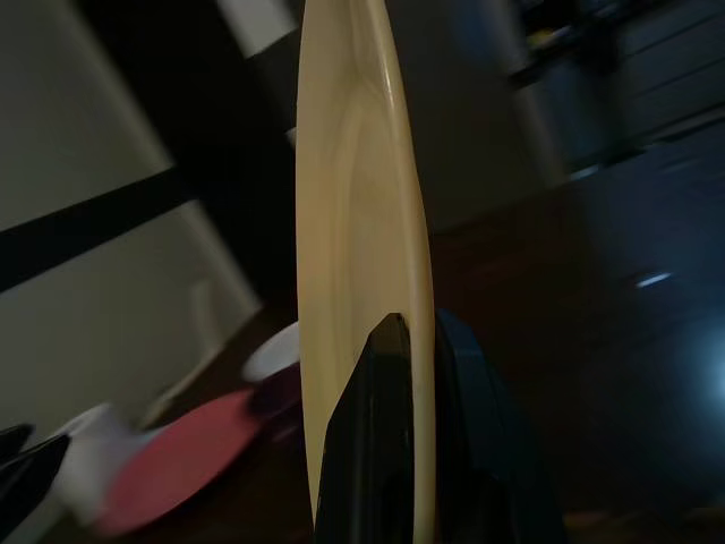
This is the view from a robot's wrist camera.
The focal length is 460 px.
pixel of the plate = <363, 251>
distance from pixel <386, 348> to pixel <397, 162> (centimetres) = 3.2
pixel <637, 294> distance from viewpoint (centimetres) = 43.0
